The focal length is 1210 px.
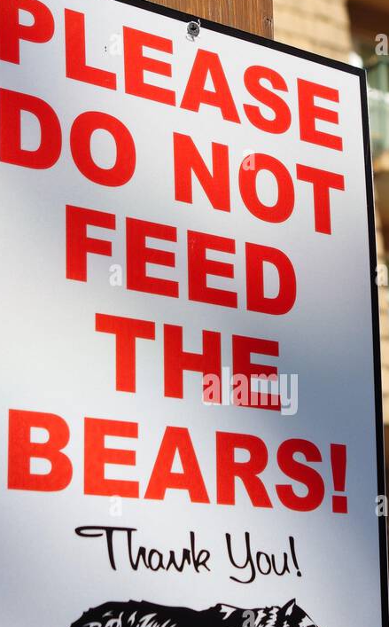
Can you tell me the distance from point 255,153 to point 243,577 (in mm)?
687

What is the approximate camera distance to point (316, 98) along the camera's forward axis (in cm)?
213

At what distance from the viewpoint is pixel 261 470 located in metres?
1.83

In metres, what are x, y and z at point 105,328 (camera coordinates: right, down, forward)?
(-0.13, 0.02, 1.73)

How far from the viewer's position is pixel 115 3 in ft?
6.31

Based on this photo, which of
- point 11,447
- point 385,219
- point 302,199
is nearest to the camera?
point 11,447

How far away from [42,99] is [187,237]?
11.4 inches

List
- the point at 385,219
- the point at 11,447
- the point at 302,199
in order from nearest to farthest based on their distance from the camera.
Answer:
the point at 11,447 < the point at 302,199 < the point at 385,219

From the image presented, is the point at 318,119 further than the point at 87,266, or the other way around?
the point at 318,119

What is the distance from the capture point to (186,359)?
5.89 feet

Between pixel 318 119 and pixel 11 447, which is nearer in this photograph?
pixel 11 447

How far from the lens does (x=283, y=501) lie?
6.04 feet

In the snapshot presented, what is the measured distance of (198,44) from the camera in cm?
201

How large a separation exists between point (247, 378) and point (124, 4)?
2.00 ft

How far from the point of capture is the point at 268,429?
6.08 ft

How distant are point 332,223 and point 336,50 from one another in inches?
614

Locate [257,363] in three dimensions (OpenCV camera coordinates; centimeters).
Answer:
(10, 8, 188)

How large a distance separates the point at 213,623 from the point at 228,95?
849 mm

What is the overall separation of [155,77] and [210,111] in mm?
107

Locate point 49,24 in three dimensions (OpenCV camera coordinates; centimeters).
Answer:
(-21, -42, 184)

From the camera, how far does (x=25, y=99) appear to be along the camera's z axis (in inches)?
70.0

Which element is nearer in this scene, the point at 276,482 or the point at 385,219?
the point at 276,482

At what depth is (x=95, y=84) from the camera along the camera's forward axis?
185cm
